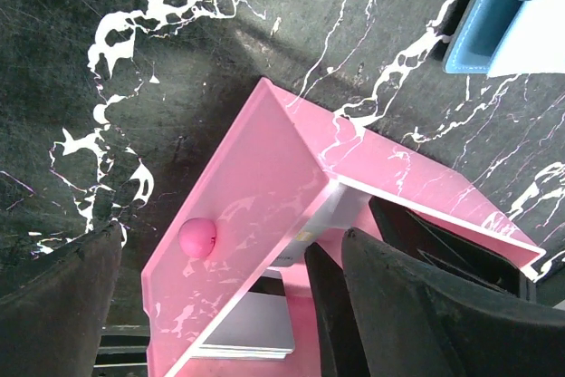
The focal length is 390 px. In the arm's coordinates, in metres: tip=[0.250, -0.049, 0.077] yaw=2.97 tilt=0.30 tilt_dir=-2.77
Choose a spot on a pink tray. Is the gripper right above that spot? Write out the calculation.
Pink tray: at (294, 151)
Spot straight below the gripper: (198, 141)
Error right in the image ≈ 0.028 m
Error up in the image ≈ 0.024 m (measured parallel to the ground, though from here the point appears below the landing spot)
Image right, in the arm's axes = (cos(yaw), sin(yaw)) = (cos(2.97), sin(2.97)) = (-0.985, 0.171)
Image up, in the arm's axes = (-sin(yaw), cos(yaw)) = (-0.171, -0.985)
Move = error right * image right + error up * image up = 0.028 * (-0.985, 0.171) + 0.024 * (-0.171, -0.985) = (-0.032, -0.019) m
Target = tip + move = (0.250, -0.049) + (-0.032, -0.019) = (0.218, -0.068) m
Length of the move = sqrt((-0.032)^2 + (-0.019)^2) = 0.037 m
Lined up (within 0.02 m)? 0.037 >= 0.02, so no
